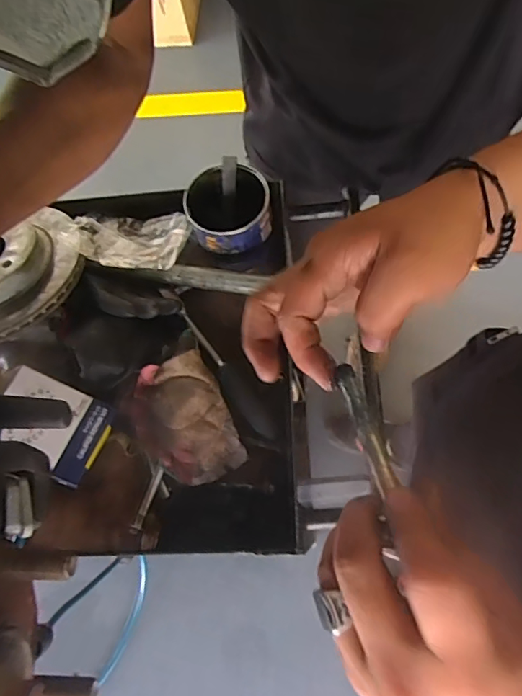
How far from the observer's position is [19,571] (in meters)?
0.197

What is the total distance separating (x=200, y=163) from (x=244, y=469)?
5.194 ft

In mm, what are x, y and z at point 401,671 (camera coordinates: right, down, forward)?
(53, 122, 188)

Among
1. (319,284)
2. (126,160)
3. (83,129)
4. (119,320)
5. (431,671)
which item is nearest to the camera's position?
(431,671)

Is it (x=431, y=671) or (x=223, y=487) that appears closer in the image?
(x=431, y=671)

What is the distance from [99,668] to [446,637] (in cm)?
131.6

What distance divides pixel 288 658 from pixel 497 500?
3.605 ft

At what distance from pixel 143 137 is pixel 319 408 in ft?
3.994

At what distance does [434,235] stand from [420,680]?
0.622 feet

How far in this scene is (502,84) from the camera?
0.599m

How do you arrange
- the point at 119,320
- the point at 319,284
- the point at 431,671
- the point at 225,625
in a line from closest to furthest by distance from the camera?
the point at 431,671, the point at 319,284, the point at 119,320, the point at 225,625

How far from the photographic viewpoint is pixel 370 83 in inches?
20.68

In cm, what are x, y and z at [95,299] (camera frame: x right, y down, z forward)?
(-19.9, -5.8, 60.0)

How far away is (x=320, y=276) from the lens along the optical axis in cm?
25.8

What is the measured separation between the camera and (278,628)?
118.4 cm

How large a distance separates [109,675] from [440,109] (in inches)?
52.16

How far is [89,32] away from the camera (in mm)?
277

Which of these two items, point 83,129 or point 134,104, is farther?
point 134,104

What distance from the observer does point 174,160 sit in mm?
1886

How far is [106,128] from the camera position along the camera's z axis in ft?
1.404

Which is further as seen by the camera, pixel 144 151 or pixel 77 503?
pixel 144 151

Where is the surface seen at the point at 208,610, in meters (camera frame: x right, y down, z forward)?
(-0.124, 0.624, 1.188)

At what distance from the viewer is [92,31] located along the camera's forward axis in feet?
0.906
